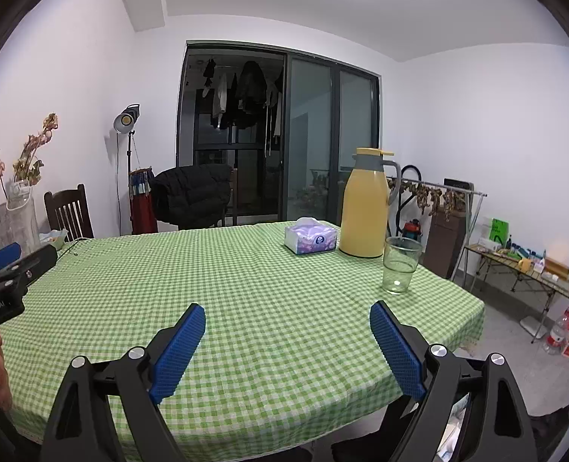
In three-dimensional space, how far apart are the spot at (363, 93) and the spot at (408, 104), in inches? 26.8 inches
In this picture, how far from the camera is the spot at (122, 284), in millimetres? 423 millimetres
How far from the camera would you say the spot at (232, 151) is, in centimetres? 360.8 centimetres
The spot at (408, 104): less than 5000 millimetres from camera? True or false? true
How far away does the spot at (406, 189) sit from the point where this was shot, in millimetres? 2382 millimetres
